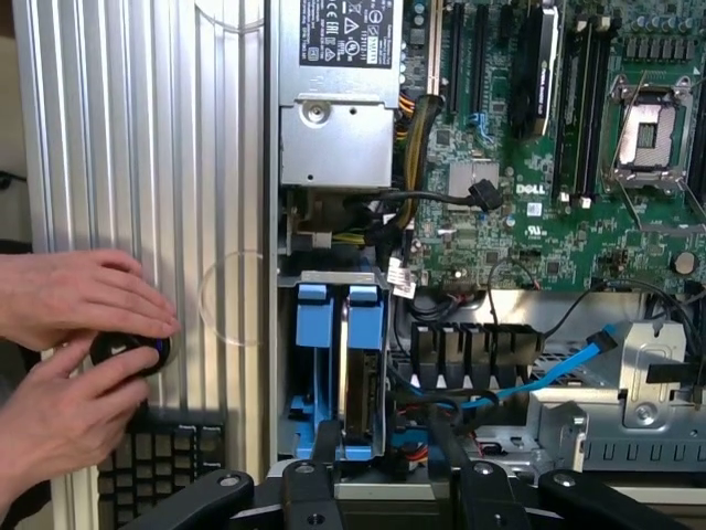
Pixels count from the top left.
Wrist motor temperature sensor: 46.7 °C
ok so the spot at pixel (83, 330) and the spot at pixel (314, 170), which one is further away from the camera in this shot The spot at pixel (83, 330)
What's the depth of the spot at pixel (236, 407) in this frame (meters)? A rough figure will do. 0.44 metres
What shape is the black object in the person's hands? It is round.
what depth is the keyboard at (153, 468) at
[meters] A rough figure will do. 0.42 metres
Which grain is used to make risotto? Rice
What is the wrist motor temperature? The wrist motor temperature is 46.7 °C.
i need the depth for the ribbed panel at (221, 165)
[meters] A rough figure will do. 0.41 metres
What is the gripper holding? Nothing
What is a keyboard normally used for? Typing
